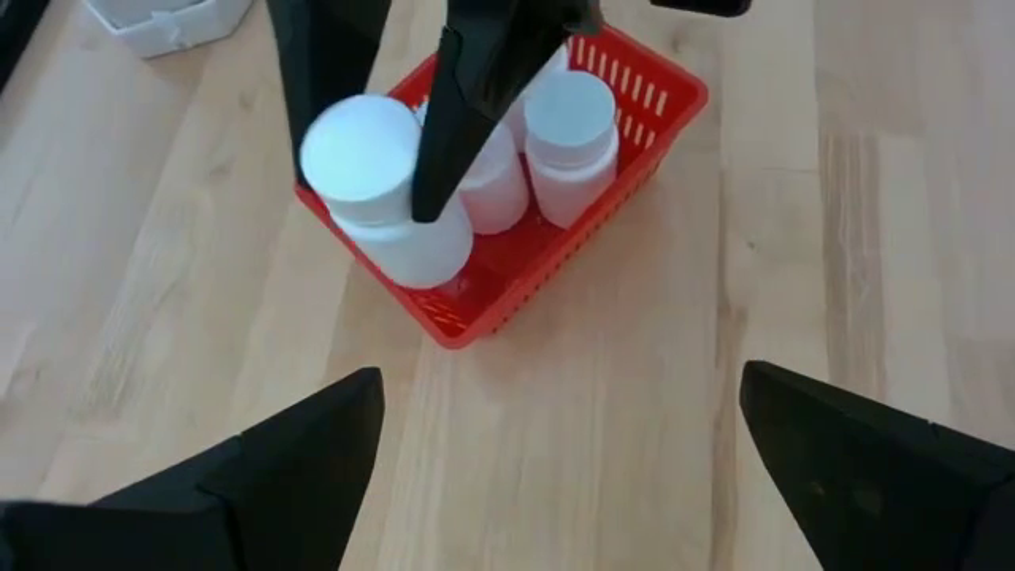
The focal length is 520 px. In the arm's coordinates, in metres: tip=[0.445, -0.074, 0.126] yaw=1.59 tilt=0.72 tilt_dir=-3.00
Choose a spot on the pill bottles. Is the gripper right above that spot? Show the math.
Pill bottles: pixel (566, 143)
Going straight down, the gripper lands at: (569, 435)
Error right in the image ≈ 0.005 m
Error up in the image ≈ 0.100 m
Image right, in the arm's axes = (cos(yaw), sin(yaw)) = (cos(1.59), sin(1.59)) = (-0.019, 1.000)
Image up, in the arm's axes = (-sin(yaw), cos(yaw)) = (-1.000, -0.019)
Move = error right × image right + error up × image up = 0.005 × (-0.019, 1.000) + 0.100 × (-1.000, -0.019) = (-0.100, 0.003) m
Target = tip + move = (0.445, -0.074) + (-0.100, 0.003) = (0.345, -0.071) m
Distance to move = √((-0.100)² + 0.003²) = 0.100 m
Lined up (within 0.02 m)? 0.100 ≥ 0.02, so no
